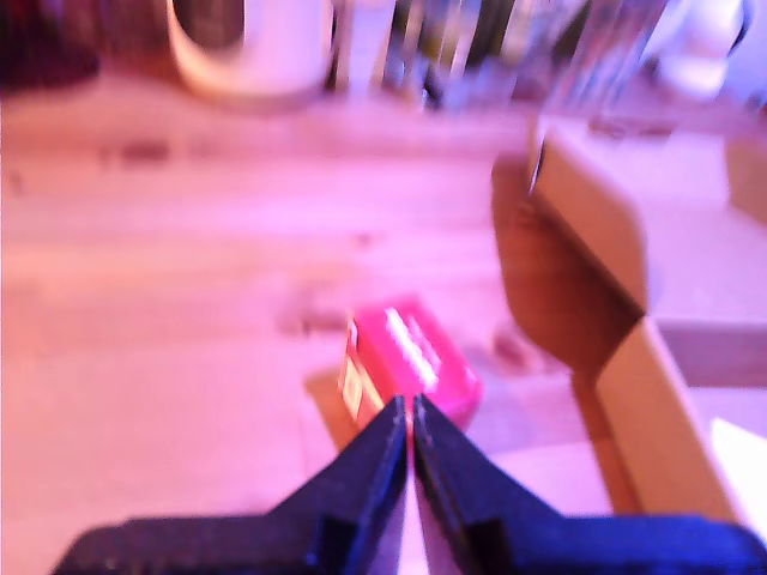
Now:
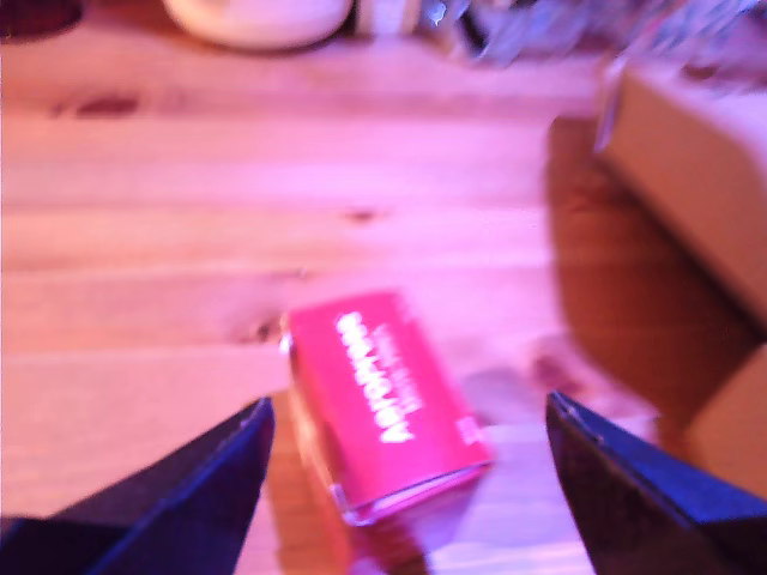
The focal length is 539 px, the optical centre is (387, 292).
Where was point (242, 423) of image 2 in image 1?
on the gripper
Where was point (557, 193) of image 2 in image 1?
[501, 220]
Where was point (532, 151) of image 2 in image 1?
[480, 187]
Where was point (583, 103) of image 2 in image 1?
[514, 148]
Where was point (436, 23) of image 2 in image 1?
[401, 82]
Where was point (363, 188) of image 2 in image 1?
[360, 218]
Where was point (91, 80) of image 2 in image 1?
[125, 127]
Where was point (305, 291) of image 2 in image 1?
[330, 297]
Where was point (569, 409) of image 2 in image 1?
on the gripper
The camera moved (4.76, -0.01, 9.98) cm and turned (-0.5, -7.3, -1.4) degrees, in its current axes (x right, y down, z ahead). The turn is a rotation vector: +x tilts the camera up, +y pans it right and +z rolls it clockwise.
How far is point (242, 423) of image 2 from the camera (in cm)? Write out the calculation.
Match in image 1: it moves with the camera, so can't triangulate
Depth by eye ~ 11.2 cm
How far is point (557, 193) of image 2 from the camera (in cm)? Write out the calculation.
Match in image 1: (501, 220)
Lens distortion: small
Corrected for the turn = (501, 220) rotated by (0.5, 7.3, 1.4) degrees = (577, 216)
Shift in y = 216 - 193 = 23 px
Pixels from centre = 216 - 292 = -76 px
Depth = (focal length * move down - pixels from centre * move ahead) / shift = (539 * (-0.01) - (-76) * 9.98) / 23 = (-5.39 - (-758.48)) / 23 = 753.09 / 23 = 32.7 cm
